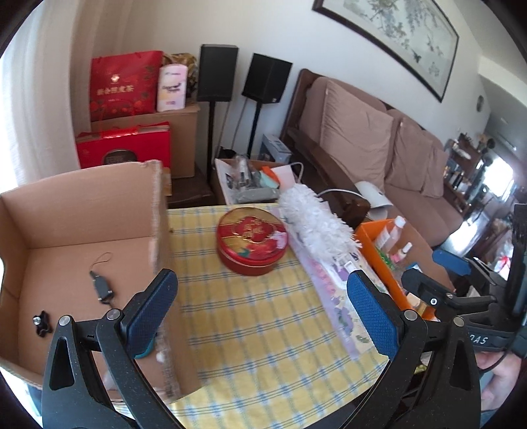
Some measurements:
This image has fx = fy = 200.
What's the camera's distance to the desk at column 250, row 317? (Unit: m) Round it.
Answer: 0.25 m
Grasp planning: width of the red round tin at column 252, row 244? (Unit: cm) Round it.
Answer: 11 cm
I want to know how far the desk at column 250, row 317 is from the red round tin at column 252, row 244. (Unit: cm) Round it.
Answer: 10 cm
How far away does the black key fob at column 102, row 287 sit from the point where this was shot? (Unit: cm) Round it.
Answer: 20 cm
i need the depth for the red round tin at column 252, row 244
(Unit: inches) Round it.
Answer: 11 in
